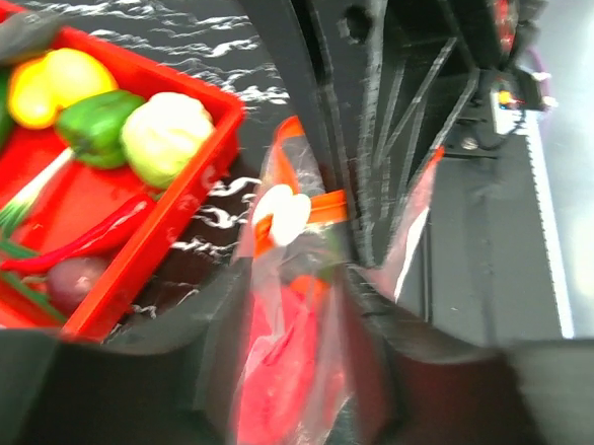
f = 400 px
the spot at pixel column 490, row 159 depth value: 44.7 cm
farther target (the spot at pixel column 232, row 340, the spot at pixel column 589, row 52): the spot at pixel column 589, row 52
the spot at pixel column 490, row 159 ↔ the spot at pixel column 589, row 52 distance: 23.1 cm
